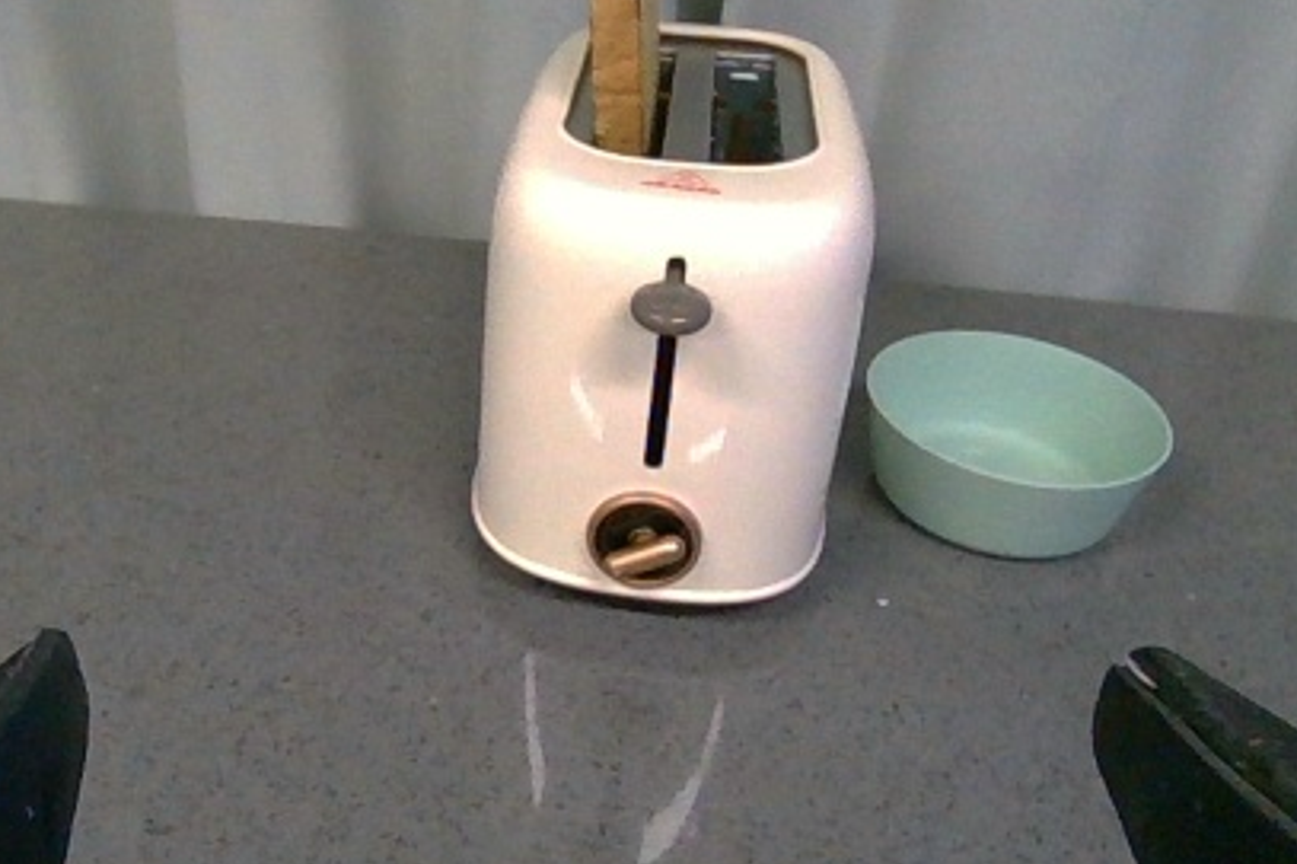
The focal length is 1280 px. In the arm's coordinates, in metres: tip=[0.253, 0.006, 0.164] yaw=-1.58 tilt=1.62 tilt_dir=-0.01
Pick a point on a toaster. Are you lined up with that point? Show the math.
Toaster: at (677, 368)
Spot straight below the gripper: below the image
Gap right in the image: about 0.060 m
Gap up in the image: about 0.282 m
Image right, in the arm's axes = (cos(yaw), sin(yaw)) = (cos(-1.58), sin(-1.58)) = (-0.009, -1.000)
Image up, in the arm's axes = (-sin(yaw), cos(yaw)) = (1.000, -0.009)
Move = gap right * image right + gap up * image up = 0.060 * (-0.009, -1.000) + 0.282 * (1.000, -0.009) = (0.281, -0.063) m
New position = tip + move = (0.253, 0.006) + (0.281, -0.063) = (0.534, -0.057) m
Length of the move = sqrt(0.281^2 + (-0.063)^2) = 0.288 m
Lined up (within 0.02 m)? 0.288 >= 0.02, so no
